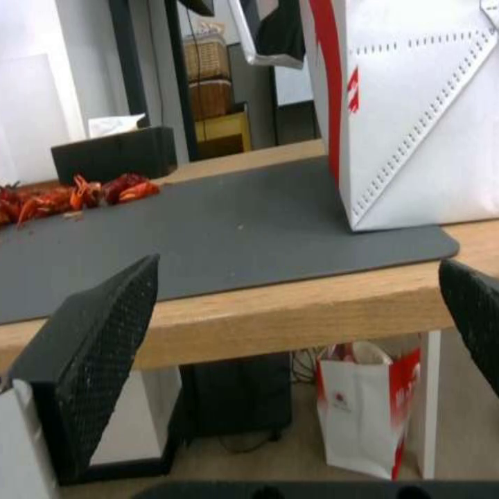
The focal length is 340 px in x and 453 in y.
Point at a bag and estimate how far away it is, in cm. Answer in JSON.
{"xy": [364, 394], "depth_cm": 94.6}
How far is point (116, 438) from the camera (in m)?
1.101
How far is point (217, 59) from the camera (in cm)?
236.0
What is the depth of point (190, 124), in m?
1.453
